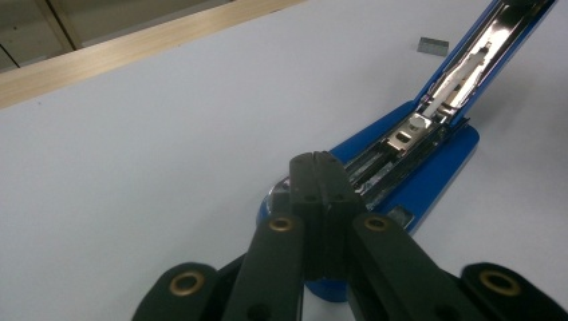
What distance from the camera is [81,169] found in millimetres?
159

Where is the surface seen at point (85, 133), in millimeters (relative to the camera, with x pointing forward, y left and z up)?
(178, 123, 17)

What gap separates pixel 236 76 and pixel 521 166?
193 mm

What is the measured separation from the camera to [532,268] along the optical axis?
126mm

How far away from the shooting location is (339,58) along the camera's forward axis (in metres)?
0.242

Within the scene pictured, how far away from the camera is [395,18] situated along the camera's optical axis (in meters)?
0.297

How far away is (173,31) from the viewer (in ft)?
1.046

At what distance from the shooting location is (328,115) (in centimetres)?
19.3

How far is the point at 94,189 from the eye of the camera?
15.0 cm

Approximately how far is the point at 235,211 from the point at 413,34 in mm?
244

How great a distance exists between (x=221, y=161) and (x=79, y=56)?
0.227 meters

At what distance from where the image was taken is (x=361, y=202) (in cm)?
8.0

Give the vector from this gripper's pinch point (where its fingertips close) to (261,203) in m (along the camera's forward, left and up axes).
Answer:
(0.027, 0.020, -0.013)

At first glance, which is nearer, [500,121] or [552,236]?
[552,236]

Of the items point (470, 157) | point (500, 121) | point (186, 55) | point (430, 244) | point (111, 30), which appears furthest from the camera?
point (111, 30)

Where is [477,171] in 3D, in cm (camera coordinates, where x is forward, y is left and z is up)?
(16.2, -10.8, -0.6)

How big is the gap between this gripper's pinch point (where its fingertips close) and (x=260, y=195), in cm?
4.3

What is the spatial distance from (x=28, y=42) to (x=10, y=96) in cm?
109.4

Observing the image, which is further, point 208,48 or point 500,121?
point 208,48

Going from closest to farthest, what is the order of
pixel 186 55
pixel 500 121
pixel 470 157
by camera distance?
1. pixel 470 157
2. pixel 500 121
3. pixel 186 55

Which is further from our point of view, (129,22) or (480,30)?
(129,22)

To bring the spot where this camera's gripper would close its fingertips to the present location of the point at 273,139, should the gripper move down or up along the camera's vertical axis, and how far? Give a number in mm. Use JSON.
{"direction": "up", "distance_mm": 20}

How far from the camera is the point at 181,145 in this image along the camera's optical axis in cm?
17.3

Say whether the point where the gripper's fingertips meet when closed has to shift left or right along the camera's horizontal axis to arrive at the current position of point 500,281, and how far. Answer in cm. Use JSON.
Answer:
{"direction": "right", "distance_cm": 3.4}

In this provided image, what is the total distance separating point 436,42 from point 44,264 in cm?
30.1

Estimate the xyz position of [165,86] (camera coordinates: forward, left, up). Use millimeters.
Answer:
(212, 87, 55)

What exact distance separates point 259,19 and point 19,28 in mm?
1154
